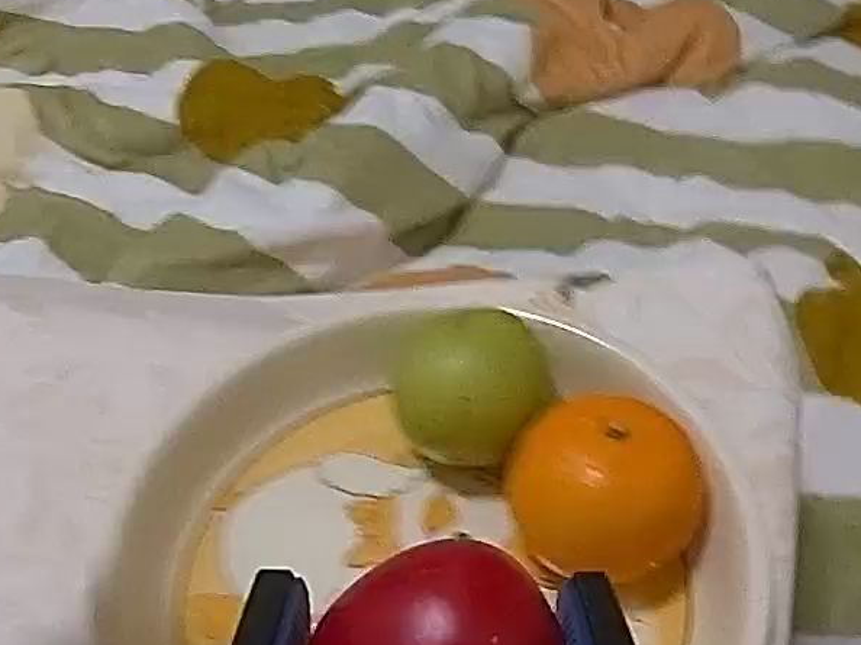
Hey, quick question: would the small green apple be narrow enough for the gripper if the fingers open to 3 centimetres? no
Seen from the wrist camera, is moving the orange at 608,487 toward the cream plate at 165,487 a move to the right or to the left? left
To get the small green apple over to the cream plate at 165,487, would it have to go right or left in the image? left
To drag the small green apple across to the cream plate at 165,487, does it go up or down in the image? down
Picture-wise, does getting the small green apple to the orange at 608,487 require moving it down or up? down
